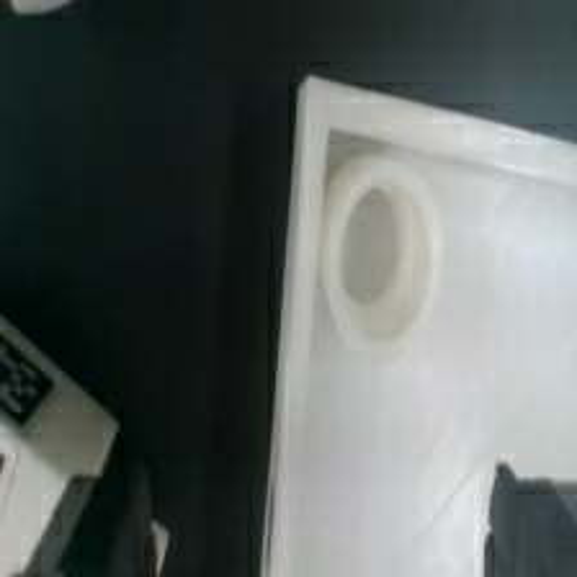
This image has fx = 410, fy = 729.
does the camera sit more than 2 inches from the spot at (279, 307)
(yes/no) Yes
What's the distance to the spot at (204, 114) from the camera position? Around 5.1 inches
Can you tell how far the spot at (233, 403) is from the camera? Around 5.6 inches
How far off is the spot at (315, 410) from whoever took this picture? Around 5.7 inches
